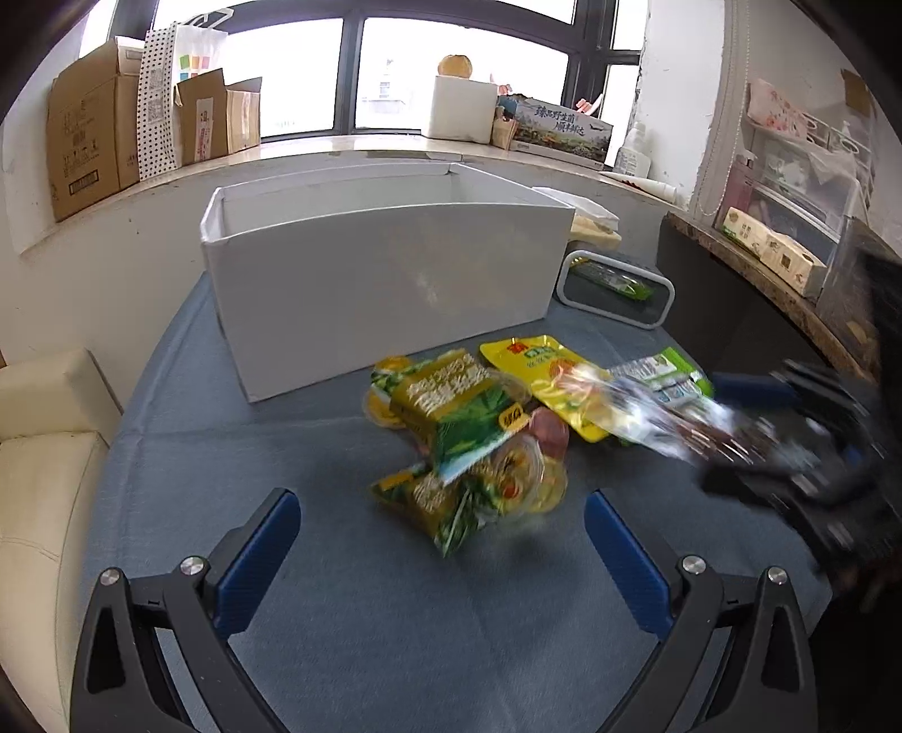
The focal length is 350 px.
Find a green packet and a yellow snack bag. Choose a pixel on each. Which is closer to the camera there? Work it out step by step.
Green packet: pixel (452, 403), depth: about 16.7 cm
Yellow snack bag: pixel (536, 360), depth: about 25.4 cm
Compare the depths: 16.7 < 25.4
Closer to the camera: green packet
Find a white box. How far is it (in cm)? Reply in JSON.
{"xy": [336, 270], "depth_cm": 19.2}
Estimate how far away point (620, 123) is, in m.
0.671
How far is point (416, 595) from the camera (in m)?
0.147
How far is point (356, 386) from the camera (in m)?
0.244
